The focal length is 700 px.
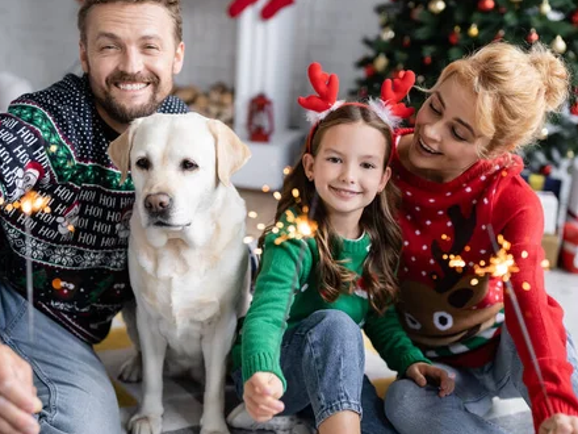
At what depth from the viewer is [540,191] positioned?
312cm

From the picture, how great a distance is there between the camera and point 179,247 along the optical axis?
1486 mm

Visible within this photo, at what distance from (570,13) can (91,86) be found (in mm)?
2177

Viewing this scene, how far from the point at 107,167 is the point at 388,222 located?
63cm

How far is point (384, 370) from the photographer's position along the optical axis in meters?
2.01

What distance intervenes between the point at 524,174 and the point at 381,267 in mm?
1856

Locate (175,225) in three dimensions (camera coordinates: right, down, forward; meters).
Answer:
(-0.22, 0.02, 1.38)

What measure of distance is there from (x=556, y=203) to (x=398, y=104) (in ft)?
5.44

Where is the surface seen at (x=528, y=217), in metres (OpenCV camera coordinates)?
(0.50, 0.00, 1.48)

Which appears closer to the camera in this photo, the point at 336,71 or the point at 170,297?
the point at 170,297

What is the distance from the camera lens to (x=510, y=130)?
4.89 ft

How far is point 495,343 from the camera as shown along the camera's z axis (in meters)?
1.64

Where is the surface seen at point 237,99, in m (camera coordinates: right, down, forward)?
(-0.30, -0.67, 4.01)

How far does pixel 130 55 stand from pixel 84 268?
0.48 m

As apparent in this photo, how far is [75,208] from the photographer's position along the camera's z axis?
1.51 m

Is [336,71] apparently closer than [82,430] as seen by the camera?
No

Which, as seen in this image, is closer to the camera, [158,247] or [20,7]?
[158,247]

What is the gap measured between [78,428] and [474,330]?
2.95ft

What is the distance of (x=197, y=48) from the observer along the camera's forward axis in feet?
14.5

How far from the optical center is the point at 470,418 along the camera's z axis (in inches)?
58.2

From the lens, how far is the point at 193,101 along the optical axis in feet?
13.9
